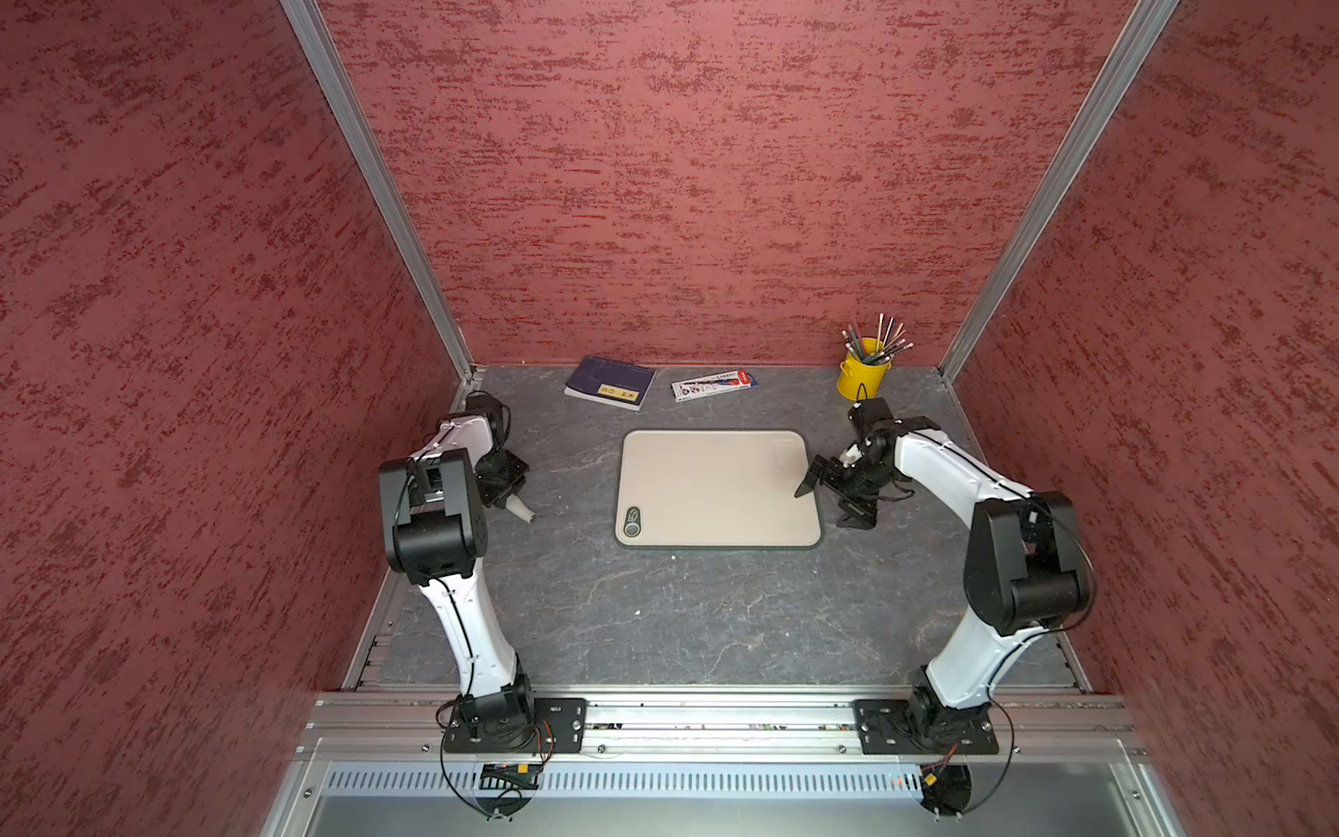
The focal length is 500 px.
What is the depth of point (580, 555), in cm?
93.2
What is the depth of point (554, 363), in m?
1.258
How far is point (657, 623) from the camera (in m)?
0.855
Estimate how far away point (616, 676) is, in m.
0.802
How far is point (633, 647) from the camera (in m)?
0.829
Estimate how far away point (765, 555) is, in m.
0.935
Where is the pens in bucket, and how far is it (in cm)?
(890, 339), 110.5 cm
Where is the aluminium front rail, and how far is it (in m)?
(671, 725), 0.769 m
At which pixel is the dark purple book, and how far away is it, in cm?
(614, 383), 118.9 cm
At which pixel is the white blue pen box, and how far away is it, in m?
(726, 381), 1.187 m
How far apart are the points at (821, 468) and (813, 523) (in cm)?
15.3
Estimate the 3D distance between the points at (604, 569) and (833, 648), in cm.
41.2
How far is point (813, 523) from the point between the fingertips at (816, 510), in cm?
6.3
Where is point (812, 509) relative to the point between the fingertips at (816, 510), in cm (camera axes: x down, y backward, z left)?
1.1, -7.0, -1.0
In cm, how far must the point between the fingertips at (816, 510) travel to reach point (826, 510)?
8.4
